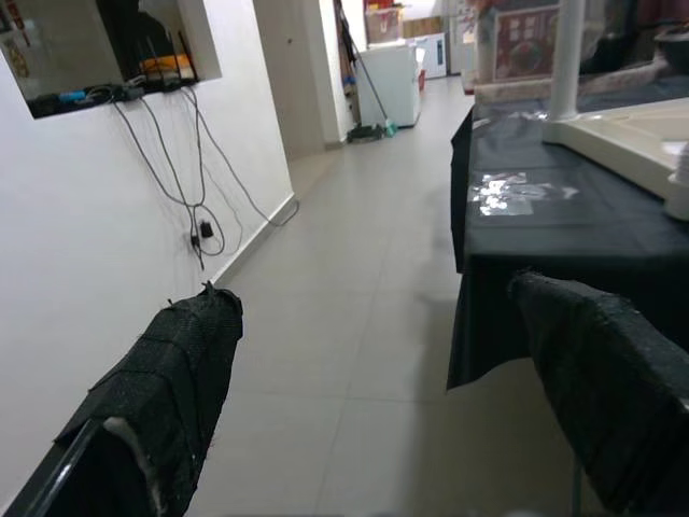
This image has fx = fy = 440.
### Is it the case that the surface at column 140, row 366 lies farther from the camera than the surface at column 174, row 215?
No.

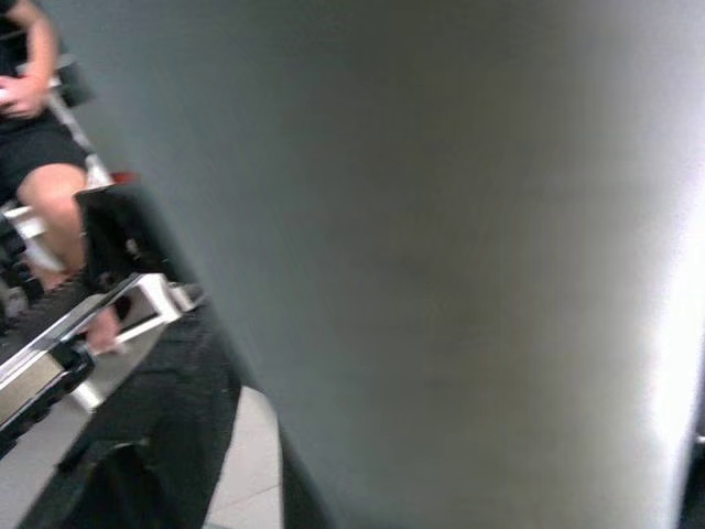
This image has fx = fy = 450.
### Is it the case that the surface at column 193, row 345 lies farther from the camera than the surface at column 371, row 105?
Yes.

